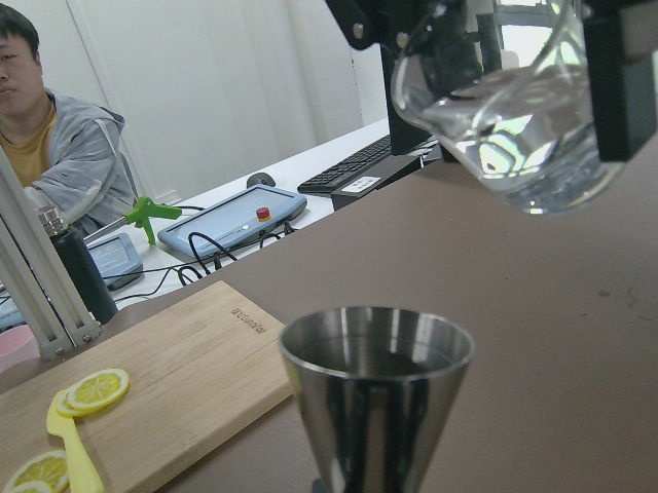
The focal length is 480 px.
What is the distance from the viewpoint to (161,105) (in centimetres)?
245.4

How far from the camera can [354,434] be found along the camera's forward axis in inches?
4.14

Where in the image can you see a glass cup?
[513,118]

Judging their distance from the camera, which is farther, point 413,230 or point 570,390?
point 413,230

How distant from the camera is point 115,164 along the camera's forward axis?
1244 millimetres

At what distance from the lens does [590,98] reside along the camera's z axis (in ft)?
0.398

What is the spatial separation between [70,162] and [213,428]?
1.027 metres

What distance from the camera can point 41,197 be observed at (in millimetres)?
1101

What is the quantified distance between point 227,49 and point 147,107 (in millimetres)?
540

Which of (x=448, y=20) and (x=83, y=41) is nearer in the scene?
(x=448, y=20)

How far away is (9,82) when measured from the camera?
3.648 ft

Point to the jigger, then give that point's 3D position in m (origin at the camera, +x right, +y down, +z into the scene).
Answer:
[375,384], at (0.009, 0.028, 0.097)

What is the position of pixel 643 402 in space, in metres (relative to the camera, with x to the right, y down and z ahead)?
(0.239, 0.117, 0.363)

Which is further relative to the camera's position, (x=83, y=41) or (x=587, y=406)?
(x=83, y=41)

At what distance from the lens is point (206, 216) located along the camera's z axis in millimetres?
1138

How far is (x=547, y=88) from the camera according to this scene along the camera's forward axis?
4.94 inches

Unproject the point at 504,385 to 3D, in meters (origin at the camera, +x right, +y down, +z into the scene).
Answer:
(0.148, 0.116, 0.407)

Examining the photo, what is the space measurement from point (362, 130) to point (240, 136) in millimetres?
1301

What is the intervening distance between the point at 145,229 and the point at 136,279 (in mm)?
168
